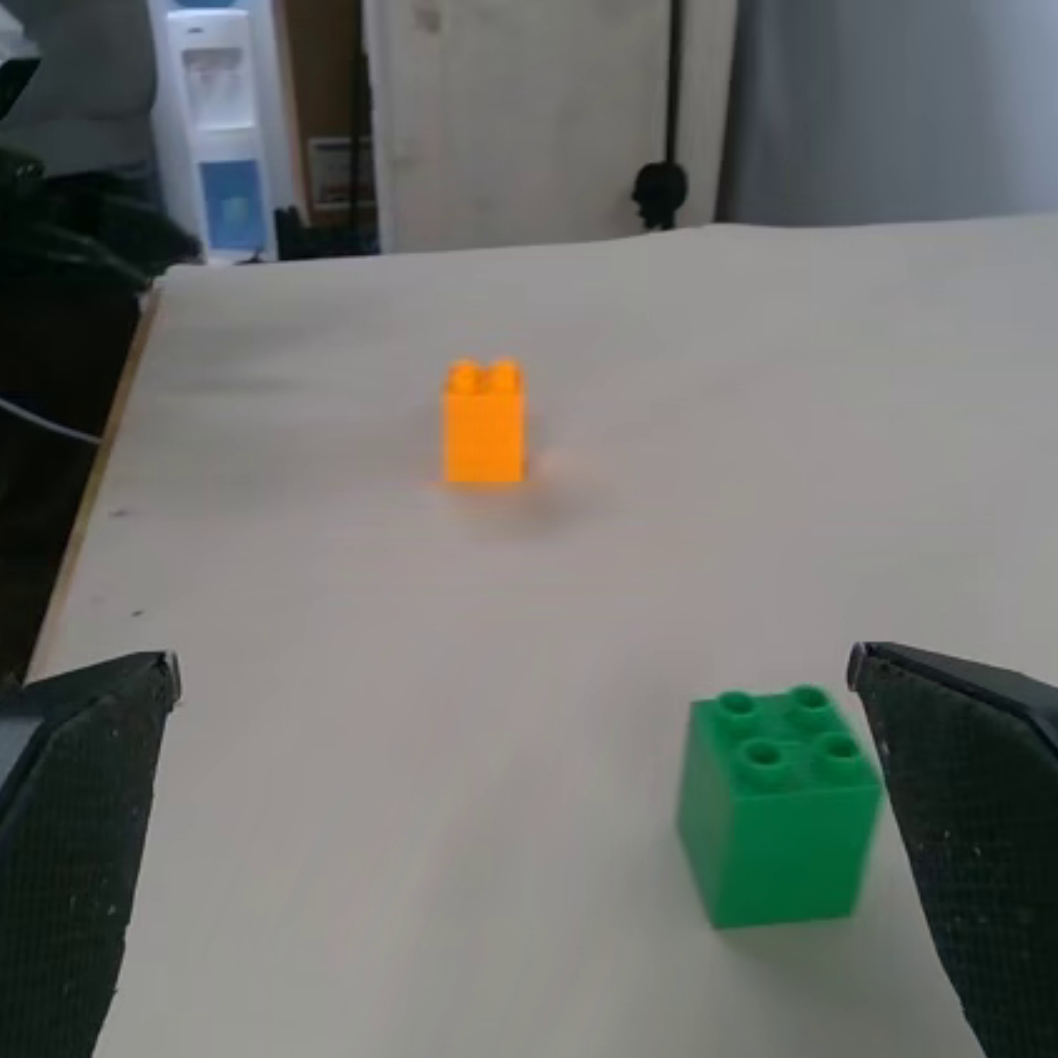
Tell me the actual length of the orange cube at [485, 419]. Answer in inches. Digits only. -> 1.9
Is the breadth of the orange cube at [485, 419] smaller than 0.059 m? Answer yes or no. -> Yes.
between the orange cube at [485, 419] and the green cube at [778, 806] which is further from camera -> orange cube
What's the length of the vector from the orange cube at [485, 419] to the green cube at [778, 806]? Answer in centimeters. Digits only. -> 22.1
